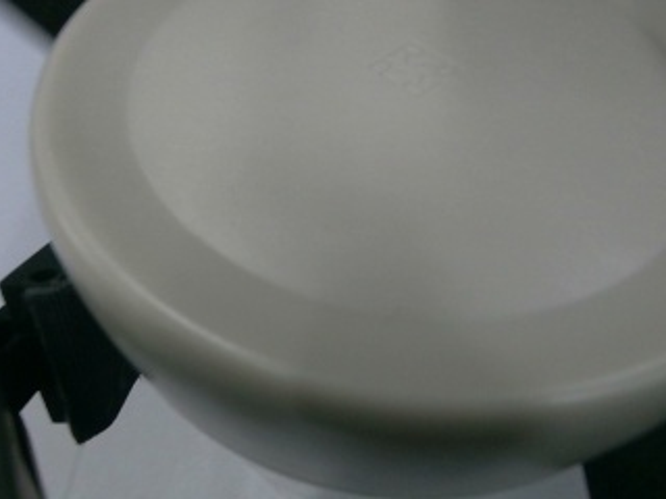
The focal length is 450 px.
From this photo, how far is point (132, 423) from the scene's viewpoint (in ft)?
0.616

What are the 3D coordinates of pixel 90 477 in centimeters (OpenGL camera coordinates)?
(-9.4, -8.8, -17.7)

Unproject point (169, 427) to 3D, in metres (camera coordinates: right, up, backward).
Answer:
(-0.067, -0.073, -0.187)

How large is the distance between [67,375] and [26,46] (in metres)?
0.332

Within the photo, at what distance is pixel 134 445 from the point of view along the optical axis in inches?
7.21

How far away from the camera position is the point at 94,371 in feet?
0.272

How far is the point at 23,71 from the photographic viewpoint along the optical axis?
30.4 cm

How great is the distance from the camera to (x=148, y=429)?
0.611 ft

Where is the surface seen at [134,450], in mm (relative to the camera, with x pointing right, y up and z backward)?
(-79, -80, -182)

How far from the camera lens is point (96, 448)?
0.599 feet

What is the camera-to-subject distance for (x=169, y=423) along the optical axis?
187 millimetres

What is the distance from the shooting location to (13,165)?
261 mm

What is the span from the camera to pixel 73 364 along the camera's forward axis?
8.0 centimetres
